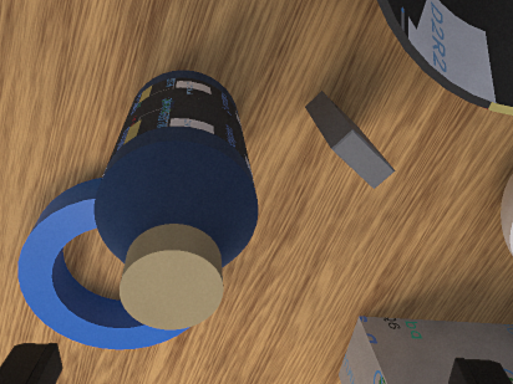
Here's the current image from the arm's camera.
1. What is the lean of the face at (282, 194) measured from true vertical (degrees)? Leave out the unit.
90
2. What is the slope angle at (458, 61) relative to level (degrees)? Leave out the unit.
50
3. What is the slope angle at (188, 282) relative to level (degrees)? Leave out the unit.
0
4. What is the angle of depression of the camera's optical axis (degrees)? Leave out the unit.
59
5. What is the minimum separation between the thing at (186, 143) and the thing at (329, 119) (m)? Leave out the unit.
0.037
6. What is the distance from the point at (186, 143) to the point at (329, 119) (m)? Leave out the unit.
0.092
